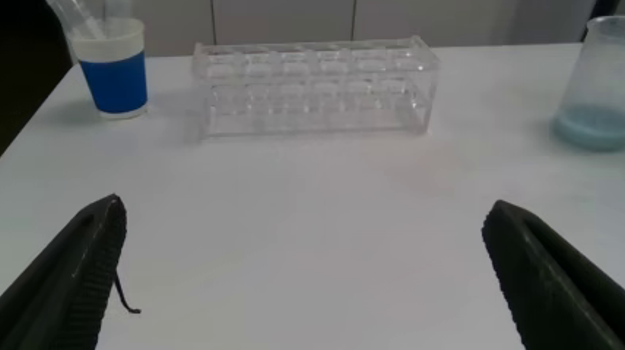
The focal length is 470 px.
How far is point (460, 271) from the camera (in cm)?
33.5
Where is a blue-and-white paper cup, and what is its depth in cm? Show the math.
Position in the image: (111, 56)
Edge pixels: (108, 38), (139, 114)
Span in pixels = √((139 - 108)² + (114 - 38)²) = 82 px
True span ≈ 8.6 cm
Depth = focal length · true span / span in pixels = 470 · 8.6 / 82 = 49.3 cm
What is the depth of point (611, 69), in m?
0.408
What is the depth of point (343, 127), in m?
0.491
